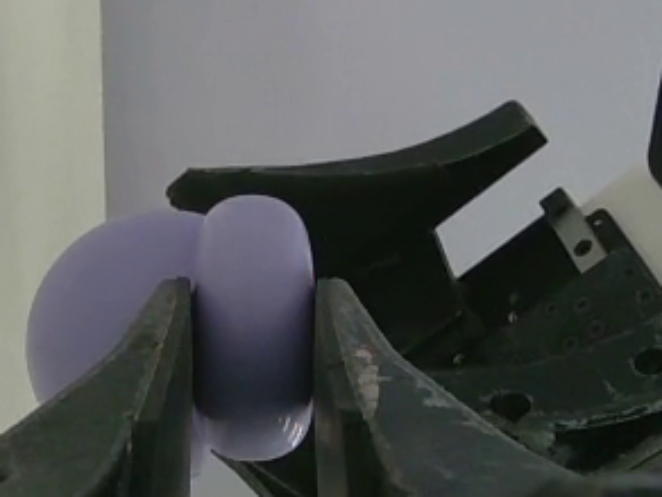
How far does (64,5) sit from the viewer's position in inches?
21.67

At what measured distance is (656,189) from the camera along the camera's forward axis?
10.60 inches

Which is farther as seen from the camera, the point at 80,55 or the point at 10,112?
the point at 80,55

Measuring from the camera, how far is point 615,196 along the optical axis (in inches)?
10.94

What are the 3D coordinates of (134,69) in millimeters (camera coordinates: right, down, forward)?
(-169, -155, 745)

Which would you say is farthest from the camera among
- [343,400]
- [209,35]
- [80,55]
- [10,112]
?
[209,35]

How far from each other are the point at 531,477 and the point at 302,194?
215mm

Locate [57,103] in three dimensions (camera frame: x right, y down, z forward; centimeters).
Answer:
(-17.3, -9.2, 54.3)

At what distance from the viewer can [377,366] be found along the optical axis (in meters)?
0.105

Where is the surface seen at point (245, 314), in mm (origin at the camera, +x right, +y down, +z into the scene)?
(-14, 10, 142)

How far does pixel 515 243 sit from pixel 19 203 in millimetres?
285

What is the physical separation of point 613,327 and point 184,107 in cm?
57.4

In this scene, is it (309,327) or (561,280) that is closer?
(309,327)

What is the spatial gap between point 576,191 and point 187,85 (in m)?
0.352

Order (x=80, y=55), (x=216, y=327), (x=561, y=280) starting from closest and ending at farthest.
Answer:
(x=216, y=327)
(x=561, y=280)
(x=80, y=55)

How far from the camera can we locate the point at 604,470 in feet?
0.692

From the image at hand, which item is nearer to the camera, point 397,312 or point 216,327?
point 216,327

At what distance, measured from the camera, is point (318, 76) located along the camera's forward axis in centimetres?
75.4

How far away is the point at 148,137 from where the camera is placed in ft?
2.493

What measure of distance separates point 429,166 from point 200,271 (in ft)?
0.511

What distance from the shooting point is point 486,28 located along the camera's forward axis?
29.56 inches

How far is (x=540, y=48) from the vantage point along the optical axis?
0.757 meters

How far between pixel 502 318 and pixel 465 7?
51.7cm
